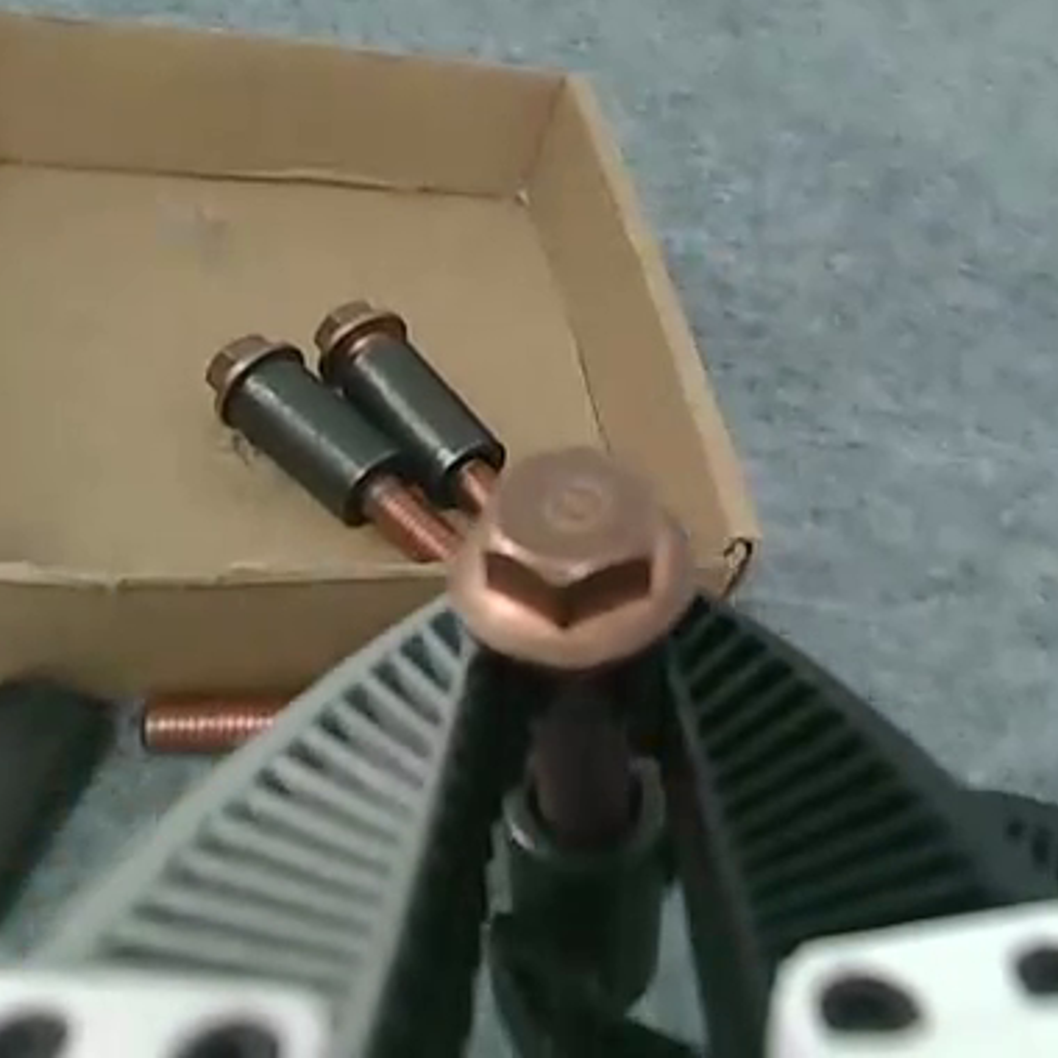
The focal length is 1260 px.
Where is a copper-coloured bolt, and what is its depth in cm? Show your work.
Pixel: (569, 577)
Endpoints: (486, 514), (669, 625)
Size in pixels = sqrt((669 - 486)^2 + (625 - 514)^2) = 214 px
Physical size: about 1.8 cm
Depth = focal length * physical size / size in pixels = 1260 * 1.8 / 214 = 10.6 cm
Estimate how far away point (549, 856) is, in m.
0.125
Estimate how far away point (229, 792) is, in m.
0.091
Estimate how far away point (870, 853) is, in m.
0.086
